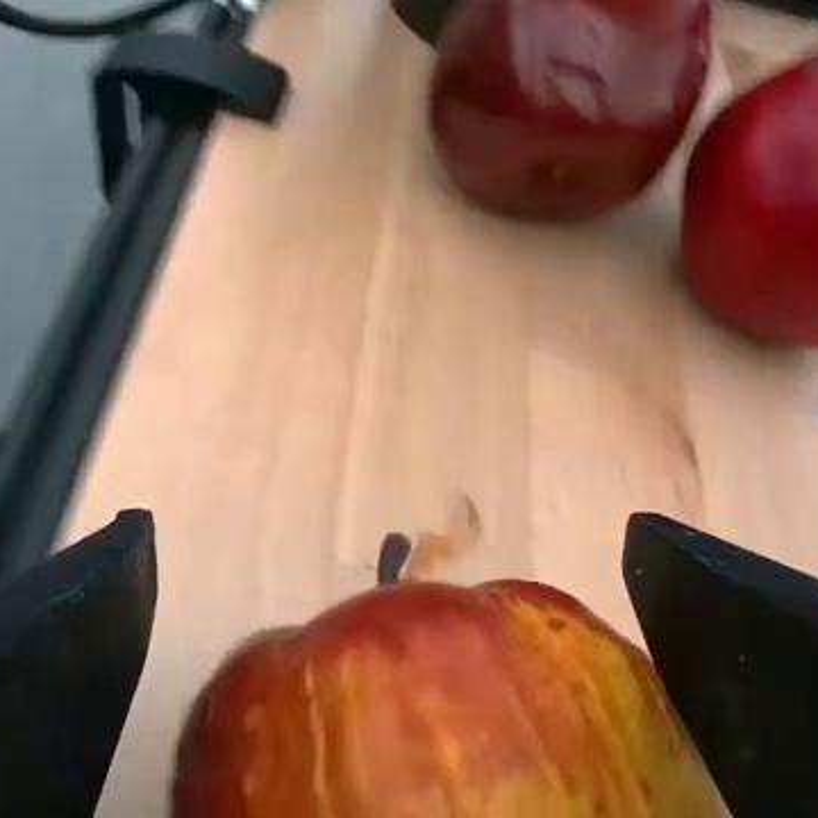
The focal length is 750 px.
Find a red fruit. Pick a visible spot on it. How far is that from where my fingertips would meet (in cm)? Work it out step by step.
Where the fingertips would meet: at (405, 539), depth: about 10.9 cm
Red fruit: at (569, 76), depth: about 19.4 cm
Ahead = object depth - fingertip depth = 19.4 - 10.9 = 8.5 cm
Right of the fingertips: about 5.1 cm
Down from the fingertips: about -10.7 cm
Distance = sqrt(ahead^2 + right^2 + down^2) = sqrt(8.5^2 + 5.1^2 + (-10.7)^2) = 14.6 cm
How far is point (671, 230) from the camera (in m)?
0.253
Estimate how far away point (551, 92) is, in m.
0.195
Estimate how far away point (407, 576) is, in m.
0.167
